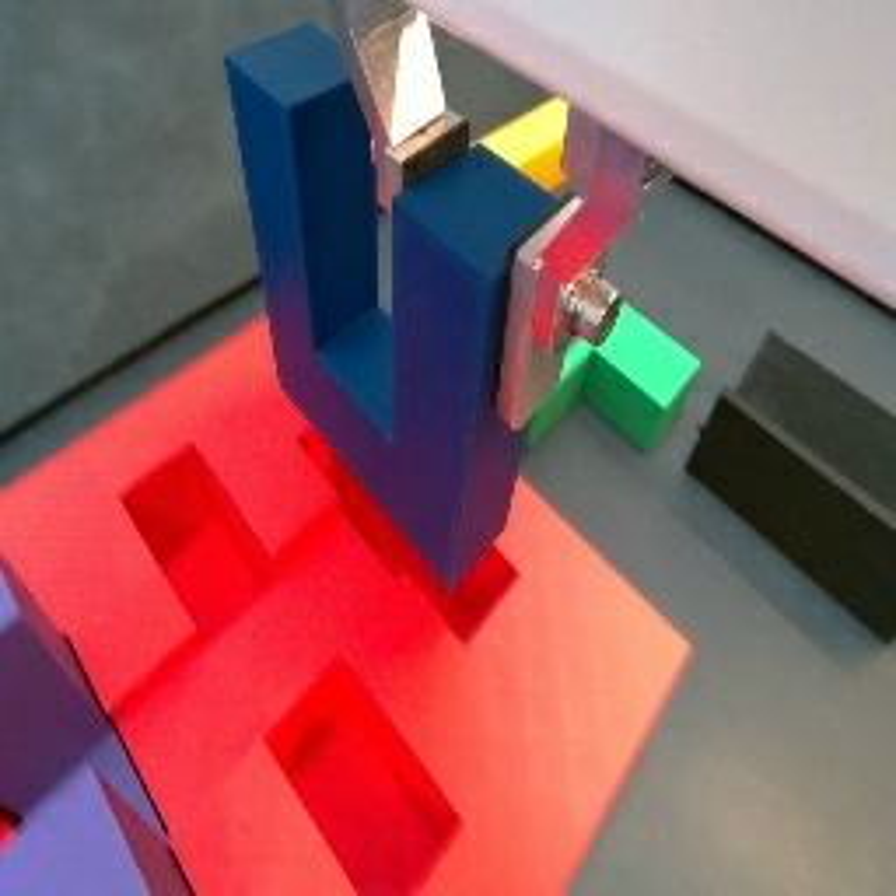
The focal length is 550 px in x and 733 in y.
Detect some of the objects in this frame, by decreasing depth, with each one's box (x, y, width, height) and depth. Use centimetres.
yellow block: [483, 98, 84, 91], 44.4 cm
green block: [528, 304, 172, 144], 32.1 cm
black block: [690, 336, 206, 304], 27.5 cm
red board with slots: [0, 322, 690, 574], 20.2 cm
purple block: [0, 560, 161, 270], 16.8 cm
purple block: [0, 766, 189, 130], 11.7 cm

